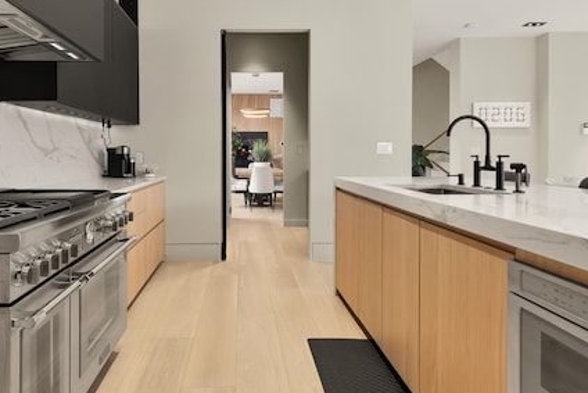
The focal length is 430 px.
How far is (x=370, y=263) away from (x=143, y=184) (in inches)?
65.5

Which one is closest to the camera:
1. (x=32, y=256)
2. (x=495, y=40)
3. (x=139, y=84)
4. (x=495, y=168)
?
(x=32, y=256)

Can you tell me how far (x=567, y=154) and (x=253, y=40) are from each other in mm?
5148

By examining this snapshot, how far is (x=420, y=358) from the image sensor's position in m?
1.77

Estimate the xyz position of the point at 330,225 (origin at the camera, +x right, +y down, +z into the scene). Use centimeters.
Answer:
(35, 28, 440)

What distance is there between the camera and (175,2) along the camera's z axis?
13.3 feet

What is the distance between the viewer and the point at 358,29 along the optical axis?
4260 mm

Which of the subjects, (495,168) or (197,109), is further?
(197,109)

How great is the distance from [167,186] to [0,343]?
3.17m

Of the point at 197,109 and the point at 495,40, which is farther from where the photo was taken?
the point at 495,40

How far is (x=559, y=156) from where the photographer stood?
7.15 metres

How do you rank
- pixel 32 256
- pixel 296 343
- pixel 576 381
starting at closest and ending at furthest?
1. pixel 576 381
2. pixel 32 256
3. pixel 296 343

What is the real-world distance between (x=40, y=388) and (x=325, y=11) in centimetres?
394

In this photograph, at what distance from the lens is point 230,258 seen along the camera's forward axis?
4.38 meters

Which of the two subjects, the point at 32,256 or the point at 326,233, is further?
the point at 326,233

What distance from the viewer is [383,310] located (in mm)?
2223

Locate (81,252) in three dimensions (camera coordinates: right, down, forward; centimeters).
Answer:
(-83, 21, 162)

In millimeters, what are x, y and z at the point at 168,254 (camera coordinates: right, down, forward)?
(-1254, 572, 4232)

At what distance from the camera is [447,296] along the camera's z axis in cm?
151

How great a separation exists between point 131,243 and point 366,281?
1.29m

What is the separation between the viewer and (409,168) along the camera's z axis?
4.44 m

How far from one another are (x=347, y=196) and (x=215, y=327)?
1178 mm

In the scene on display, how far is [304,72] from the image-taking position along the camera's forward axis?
6161 mm
